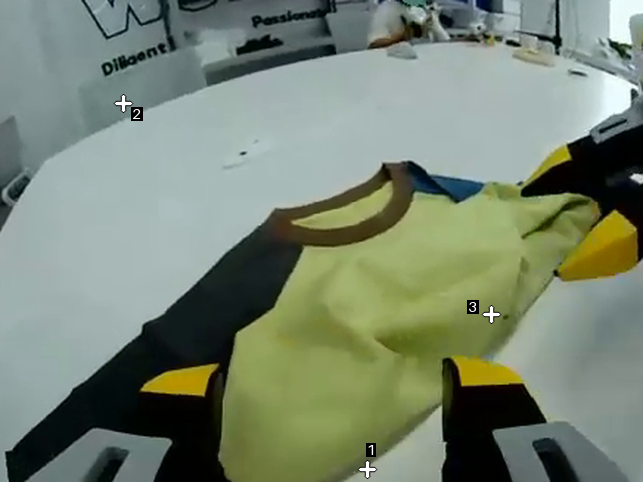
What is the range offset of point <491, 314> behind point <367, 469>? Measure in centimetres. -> approximately 3.2 cm
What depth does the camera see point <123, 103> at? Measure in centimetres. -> approximately 81.7 cm
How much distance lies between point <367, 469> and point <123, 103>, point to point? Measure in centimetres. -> approximately 112.6 cm
